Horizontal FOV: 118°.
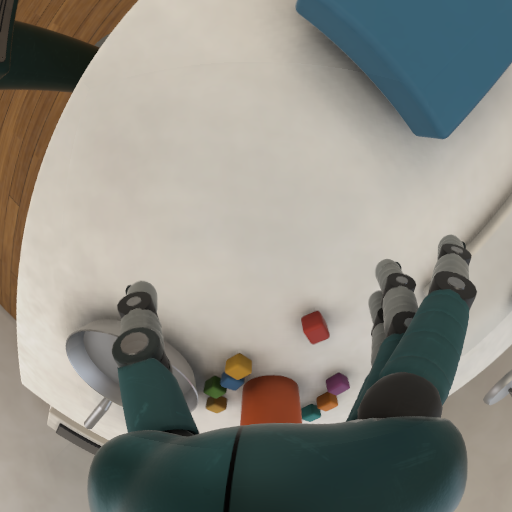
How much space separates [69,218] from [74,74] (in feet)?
1.91

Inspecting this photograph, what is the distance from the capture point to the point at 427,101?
101 mm

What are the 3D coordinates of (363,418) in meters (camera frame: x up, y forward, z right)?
(-0.033, 0.039, 0.022)

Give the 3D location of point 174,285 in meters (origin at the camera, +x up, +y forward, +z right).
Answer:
(-0.029, 0.236, -0.081)

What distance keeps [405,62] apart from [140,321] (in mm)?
199

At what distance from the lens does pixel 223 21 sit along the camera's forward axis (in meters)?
0.13

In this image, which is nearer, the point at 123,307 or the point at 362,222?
the point at 123,307

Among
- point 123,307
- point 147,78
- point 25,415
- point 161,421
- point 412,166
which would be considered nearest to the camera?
point 161,421

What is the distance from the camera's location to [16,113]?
2.385 ft

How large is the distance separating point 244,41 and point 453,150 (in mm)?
203

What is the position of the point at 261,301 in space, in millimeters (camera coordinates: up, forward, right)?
(-45, 242, 5)

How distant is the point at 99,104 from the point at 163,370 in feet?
0.70

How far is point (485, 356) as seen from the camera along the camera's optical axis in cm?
31.0

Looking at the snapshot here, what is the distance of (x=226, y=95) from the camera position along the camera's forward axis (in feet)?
0.52

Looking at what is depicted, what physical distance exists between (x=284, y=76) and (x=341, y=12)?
0.07 meters

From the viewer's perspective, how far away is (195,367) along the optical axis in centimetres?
29.7

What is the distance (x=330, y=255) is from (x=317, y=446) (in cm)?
20.0

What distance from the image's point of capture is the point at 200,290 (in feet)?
0.78

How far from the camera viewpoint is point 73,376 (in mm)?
350

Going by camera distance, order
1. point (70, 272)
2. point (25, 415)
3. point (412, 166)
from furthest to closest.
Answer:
1. point (25, 415)
2. point (70, 272)
3. point (412, 166)

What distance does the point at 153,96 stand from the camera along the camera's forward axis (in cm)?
15.5
